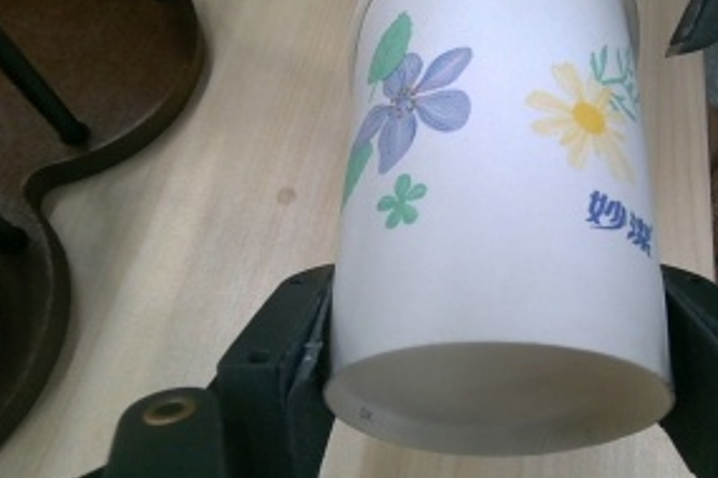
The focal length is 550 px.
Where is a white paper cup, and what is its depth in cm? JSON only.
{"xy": [500, 340], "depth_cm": 6.1}
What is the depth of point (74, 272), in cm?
16.1
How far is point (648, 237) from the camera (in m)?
0.074
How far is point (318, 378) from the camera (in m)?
0.076
